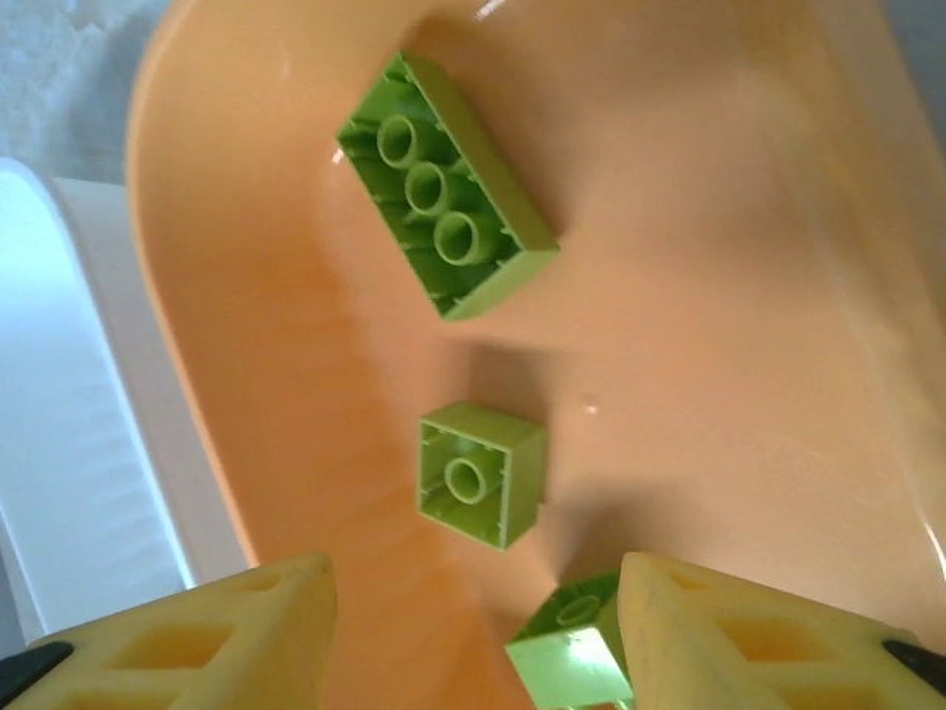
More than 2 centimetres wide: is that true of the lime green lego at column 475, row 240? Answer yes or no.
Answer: yes
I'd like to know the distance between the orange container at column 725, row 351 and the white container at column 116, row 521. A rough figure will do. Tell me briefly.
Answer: I'd say 31 centimetres.
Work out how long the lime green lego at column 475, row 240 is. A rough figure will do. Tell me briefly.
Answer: I'd guess 6 centimetres.
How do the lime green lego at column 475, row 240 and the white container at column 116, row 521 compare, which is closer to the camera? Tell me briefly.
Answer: It looks like the lime green lego is nearer.
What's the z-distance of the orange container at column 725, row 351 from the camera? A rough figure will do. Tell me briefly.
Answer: Somewhere near 14 centimetres.
